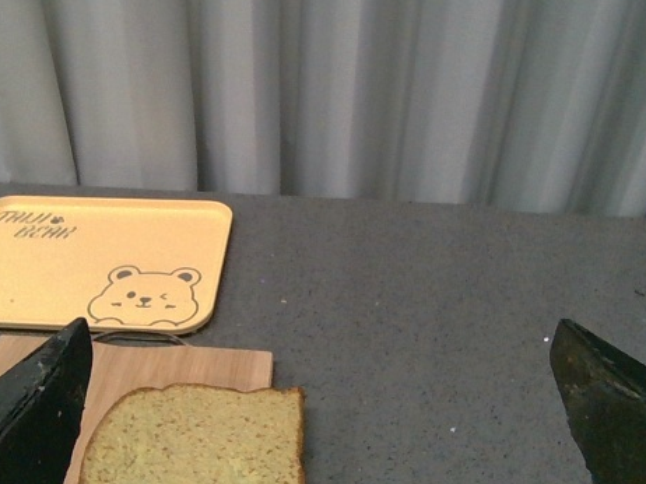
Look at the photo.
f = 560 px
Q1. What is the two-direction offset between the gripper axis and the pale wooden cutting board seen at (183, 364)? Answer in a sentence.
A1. It's 7.6 cm to the left and 27.2 cm down.

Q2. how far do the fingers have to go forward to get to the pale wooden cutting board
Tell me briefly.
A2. Looks like 25.7 cm.

